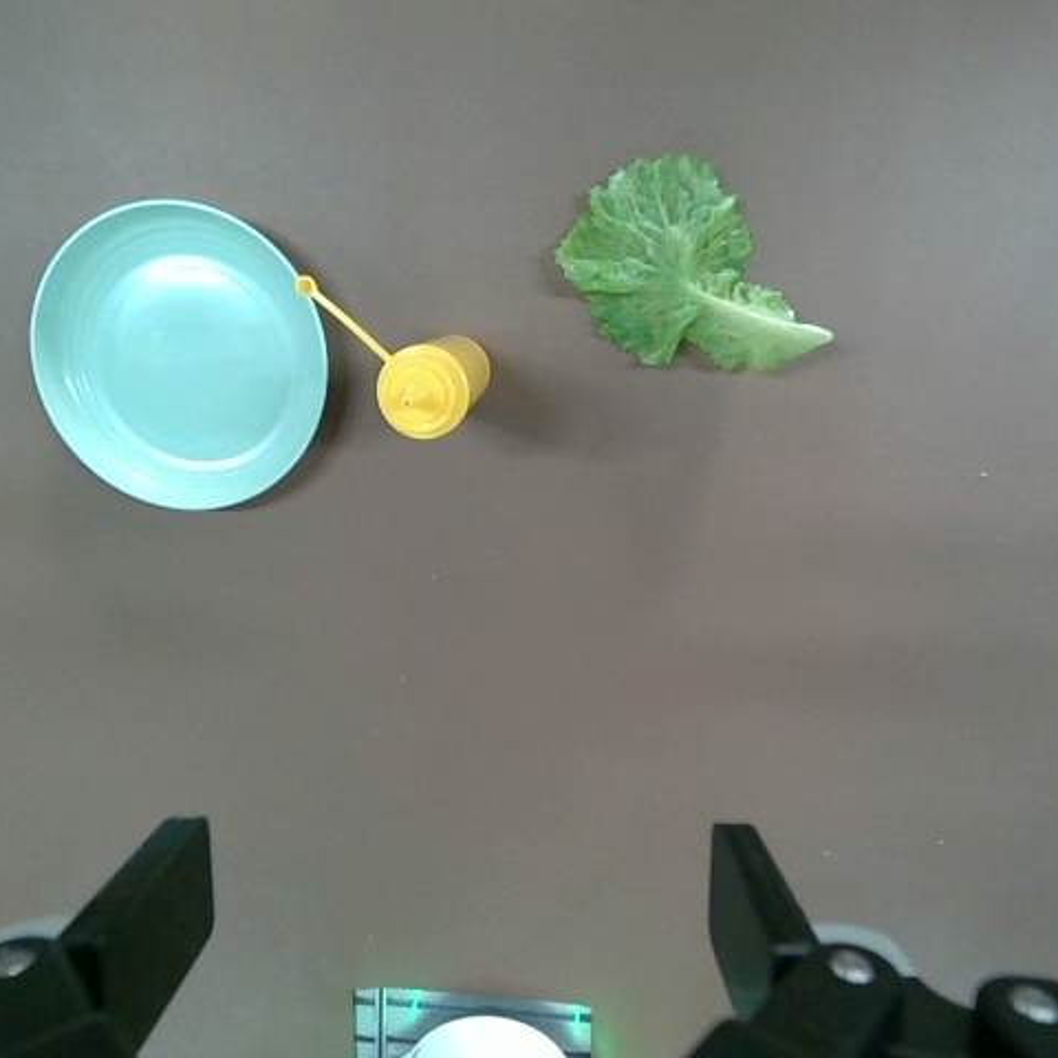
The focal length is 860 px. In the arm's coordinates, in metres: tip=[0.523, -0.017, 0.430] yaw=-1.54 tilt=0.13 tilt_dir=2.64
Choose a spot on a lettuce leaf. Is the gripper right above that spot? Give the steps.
Lettuce leaf: pixel (655, 252)
Spot straight below the gripper: (542, 479)
Offset right in the image ~ 0.073 m
Offset up in the image ~ 0.146 m
Image right, in the arm's axes = (cos(yaw), sin(yaw)) = (cos(-1.54), sin(-1.54)) = (0.031, -1.000)
Image up, in the arm's axes = (-sin(yaw), cos(yaw)) = (1.000, 0.031)
Move = offset right * image right + offset up * image up = 0.073 * (0.031, -1.000) + 0.146 * (1.000, 0.031) = (0.148, -0.068) m
Target = tip + move = (0.523, -0.017) + (0.148, -0.068) = (0.671, -0.085) m
Length of the move = sqrt(0.148**2 + (-0.068)**2) = 0.163 m
Lined up (within 0.02 m)? 0.163 >= 0.02, so no
